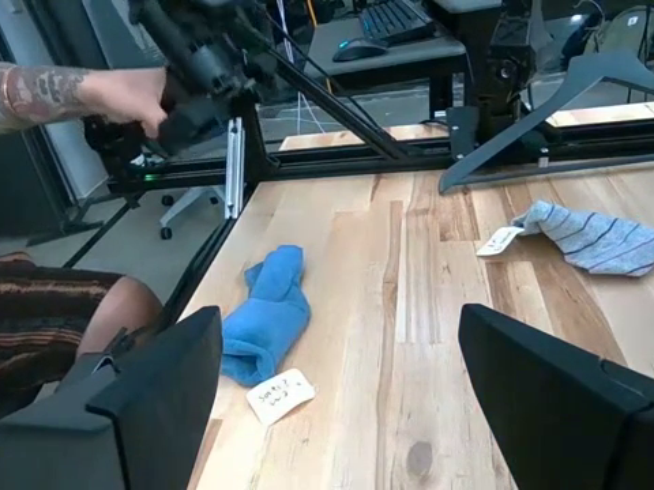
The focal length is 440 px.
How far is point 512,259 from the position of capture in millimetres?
458

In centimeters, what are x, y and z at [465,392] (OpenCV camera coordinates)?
(10.5, 11.2, 33.8)

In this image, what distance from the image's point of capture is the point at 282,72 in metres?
0.599

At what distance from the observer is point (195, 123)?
37.2 centimetres

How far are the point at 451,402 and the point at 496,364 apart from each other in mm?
266

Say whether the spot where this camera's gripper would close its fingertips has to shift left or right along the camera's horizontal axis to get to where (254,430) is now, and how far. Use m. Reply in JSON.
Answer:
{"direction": "left", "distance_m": 0.062}

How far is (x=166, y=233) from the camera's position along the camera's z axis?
225.2 centimetres

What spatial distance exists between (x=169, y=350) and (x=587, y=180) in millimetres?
606

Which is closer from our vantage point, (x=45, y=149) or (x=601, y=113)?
(x=601, y=113)

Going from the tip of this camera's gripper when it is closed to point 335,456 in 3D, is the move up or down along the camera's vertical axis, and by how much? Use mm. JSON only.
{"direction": "down", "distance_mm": 131}

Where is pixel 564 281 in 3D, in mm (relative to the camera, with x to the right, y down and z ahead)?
(223, 34, 421)

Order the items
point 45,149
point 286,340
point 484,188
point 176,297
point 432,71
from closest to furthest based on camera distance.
point 286,340
point 176,297
point 484,188
point 432,71
point 45,149

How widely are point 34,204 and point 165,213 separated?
769mm

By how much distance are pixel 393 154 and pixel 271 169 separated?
18.8cm

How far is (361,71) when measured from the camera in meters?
0.966

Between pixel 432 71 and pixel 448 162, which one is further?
pixel 432 71

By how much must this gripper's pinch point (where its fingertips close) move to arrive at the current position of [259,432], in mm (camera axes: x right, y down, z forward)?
(-57, 125, 225)

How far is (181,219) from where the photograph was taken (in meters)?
2.393

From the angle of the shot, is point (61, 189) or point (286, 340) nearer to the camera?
point (286, 340)

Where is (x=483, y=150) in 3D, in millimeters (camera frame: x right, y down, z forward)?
(203, -124, 583)

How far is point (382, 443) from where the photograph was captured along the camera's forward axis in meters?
0.314

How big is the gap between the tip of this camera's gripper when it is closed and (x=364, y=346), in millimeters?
291

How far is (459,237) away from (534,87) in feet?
0.846

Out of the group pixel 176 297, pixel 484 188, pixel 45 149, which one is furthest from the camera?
pixel 45 149

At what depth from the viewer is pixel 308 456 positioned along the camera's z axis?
1.024ft

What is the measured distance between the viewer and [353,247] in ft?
1.699

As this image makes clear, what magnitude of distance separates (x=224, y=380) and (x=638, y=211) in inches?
18.53
